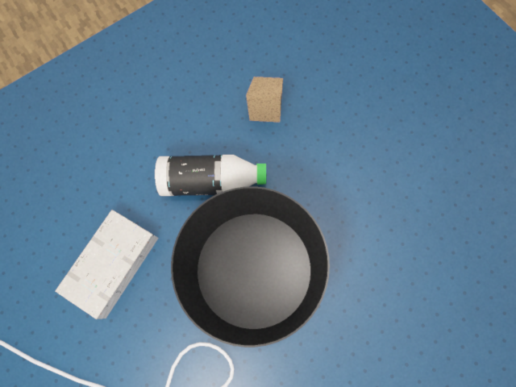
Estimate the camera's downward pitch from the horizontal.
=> 74 degrees.
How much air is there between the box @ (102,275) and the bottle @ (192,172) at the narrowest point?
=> 5.2 centimeters.
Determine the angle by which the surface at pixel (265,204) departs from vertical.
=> 8 degrees.
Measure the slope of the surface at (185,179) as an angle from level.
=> 29 degrees.
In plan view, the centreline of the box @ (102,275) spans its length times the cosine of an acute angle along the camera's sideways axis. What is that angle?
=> 60 degrees.
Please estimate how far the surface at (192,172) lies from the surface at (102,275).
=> 18.5 centimeters.
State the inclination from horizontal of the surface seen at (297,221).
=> 82 degrees.
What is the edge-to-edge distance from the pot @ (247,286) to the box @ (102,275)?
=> 6.1 centimeters.
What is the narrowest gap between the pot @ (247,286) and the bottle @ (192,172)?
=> 2.2 centimeters.
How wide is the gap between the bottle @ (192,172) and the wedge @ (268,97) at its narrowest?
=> 7.4 centimeters.
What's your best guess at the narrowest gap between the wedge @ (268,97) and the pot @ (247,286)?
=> 13.9 centimeters.
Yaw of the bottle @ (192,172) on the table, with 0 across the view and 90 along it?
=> 0 degrees.
